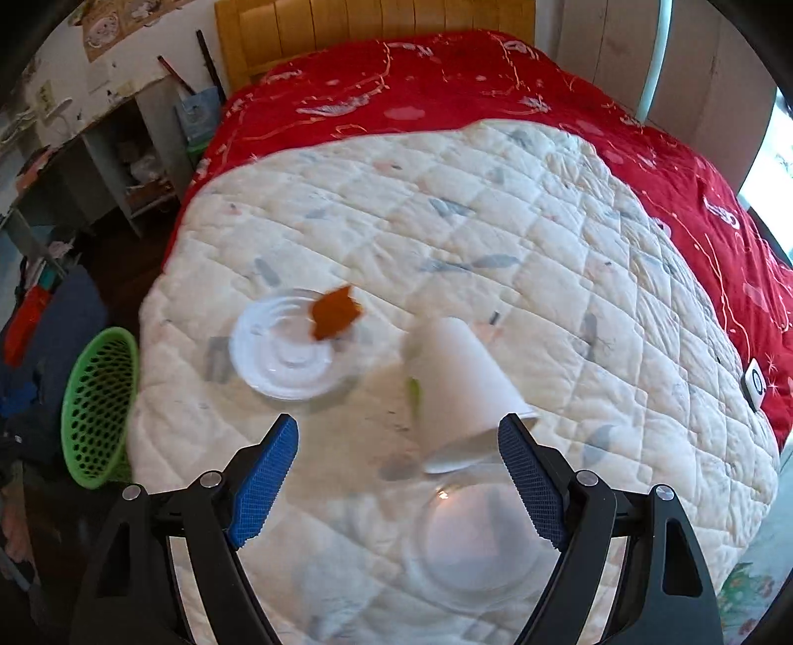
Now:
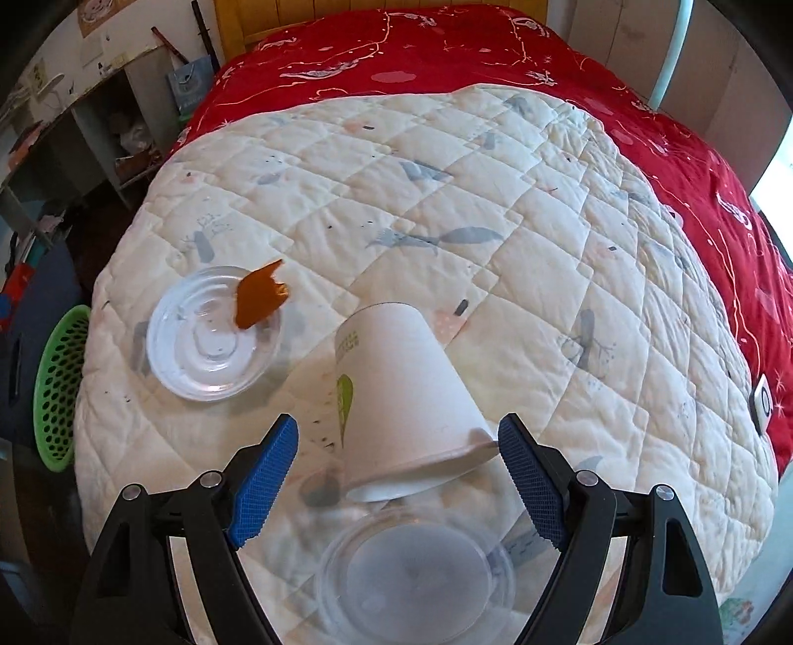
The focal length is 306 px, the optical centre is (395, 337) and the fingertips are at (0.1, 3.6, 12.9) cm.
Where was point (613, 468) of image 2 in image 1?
[622, 433]
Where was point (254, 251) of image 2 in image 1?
[317, 277]
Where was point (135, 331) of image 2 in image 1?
[208, 345]
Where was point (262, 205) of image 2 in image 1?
[314, 236]
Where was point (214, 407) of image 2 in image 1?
[298, 407]
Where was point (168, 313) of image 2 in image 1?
[248, 329]
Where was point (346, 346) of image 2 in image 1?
[412, 353]
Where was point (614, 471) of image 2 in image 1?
[623, 435]
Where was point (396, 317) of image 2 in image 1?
[448, 329]
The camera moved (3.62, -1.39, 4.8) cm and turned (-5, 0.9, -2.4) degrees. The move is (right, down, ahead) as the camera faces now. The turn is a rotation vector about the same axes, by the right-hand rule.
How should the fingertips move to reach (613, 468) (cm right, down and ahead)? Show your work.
Match in image 1: (622, 433)
Lens distortion: large, but it mostly cancels out here
Corrected for the turn = (622, 433) rotated by (5, -0.9, 2.4) degrees = (606, 412)
Disparity in y = 412 - 468 = -56 px
Pixels from centre = 412 - 337 = 75 px
Depth = (focal length · move down - pixels from centre · move ahead) / disparity = (306 · (-1.39) - 75 · 4.8) / (-56) = (-425.34 - 360) / (-56) = -785.34 / (-56) = 14.0 cm
Right of the camera ≈ 13.4 cm
Down from the camera ≈ 8.0 cm
Offset = (right, down, depth) - fingertips = (13.4, 8.0, 14.0) - (0.1, 3.6, 12.9) = (13.3, 4.4, 1.1) cm
Between the fingers? no
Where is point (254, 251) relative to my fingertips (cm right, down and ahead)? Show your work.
Match in image 1: (317, 277)
Lens distortion: too large to triangulate
Depth ≈ 21.2 cm
Right of the camera ≈ -10.9 cm
Down from the camera ≈ -6.7 cm
Offset = (right, down, depth) - fingertips = (-10.9, -6.7, 21.2) - (0.1, 3.6, 12.9) = (-11.0, -10.3, 8.3) cm
Between the fingers? no
